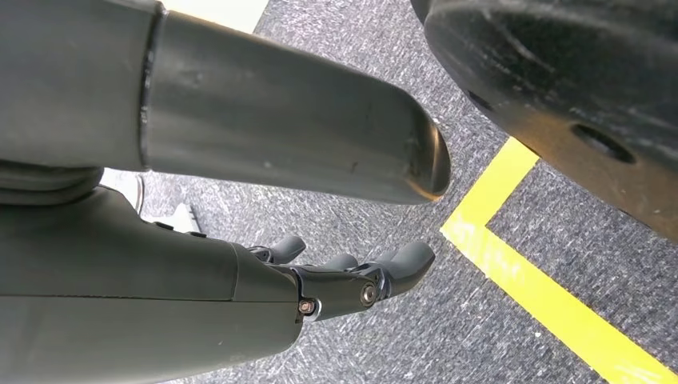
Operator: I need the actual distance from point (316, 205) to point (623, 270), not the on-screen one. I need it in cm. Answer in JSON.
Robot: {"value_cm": 71.4}
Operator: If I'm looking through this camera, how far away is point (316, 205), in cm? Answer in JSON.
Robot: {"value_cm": 102.5}
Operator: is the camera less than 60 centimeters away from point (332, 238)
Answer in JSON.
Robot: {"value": false}
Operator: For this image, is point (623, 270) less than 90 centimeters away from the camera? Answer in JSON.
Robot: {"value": true}
